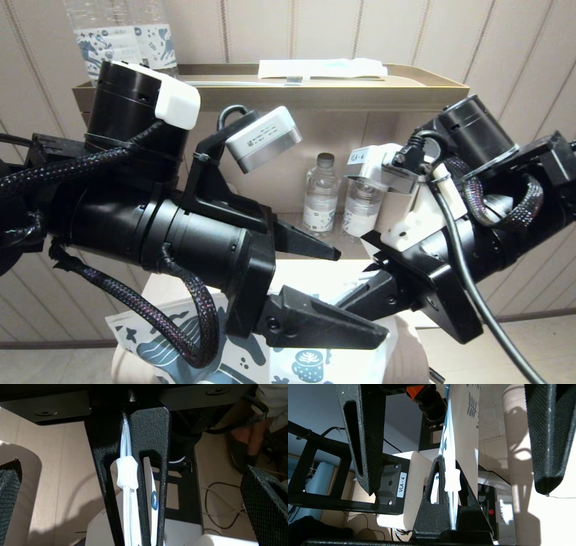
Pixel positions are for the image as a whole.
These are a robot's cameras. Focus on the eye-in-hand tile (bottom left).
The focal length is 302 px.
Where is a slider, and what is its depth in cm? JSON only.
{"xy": [127, 472], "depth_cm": 12.7}
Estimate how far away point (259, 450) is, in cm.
174.5
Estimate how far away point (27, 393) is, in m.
0.151
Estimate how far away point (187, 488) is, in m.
0.572
